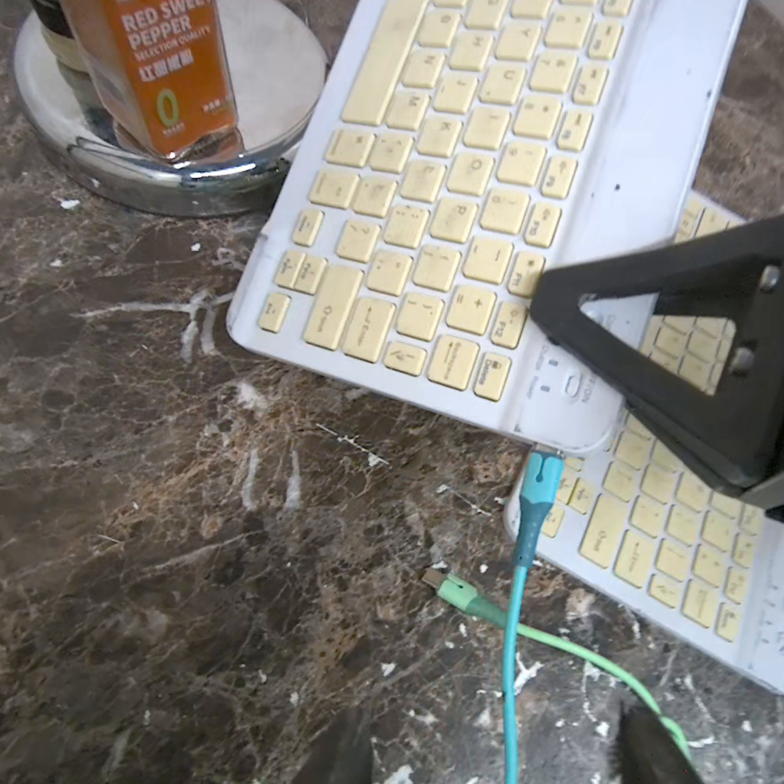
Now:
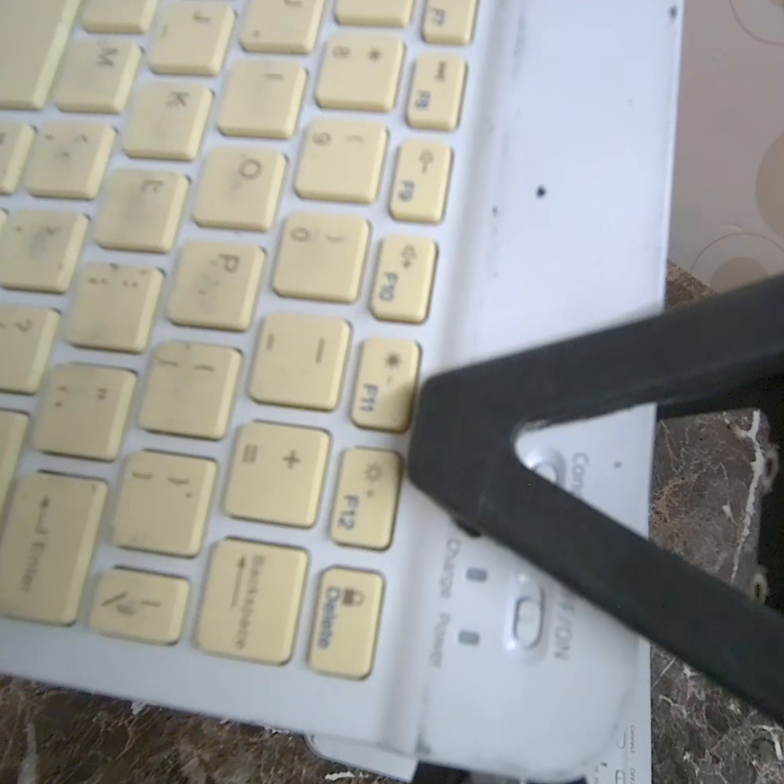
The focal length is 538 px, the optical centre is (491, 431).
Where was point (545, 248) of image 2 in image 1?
moved
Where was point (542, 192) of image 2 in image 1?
moved
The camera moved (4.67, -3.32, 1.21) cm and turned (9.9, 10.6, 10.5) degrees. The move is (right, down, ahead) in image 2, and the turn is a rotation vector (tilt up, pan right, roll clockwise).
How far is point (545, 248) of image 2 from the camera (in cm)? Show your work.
In image 1: it moved, so can't triangulate
Depth ~ 8.6 cm
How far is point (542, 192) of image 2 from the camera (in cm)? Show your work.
In image 1: it moved, so can't triangulate
Depth ~ 8.8 cm
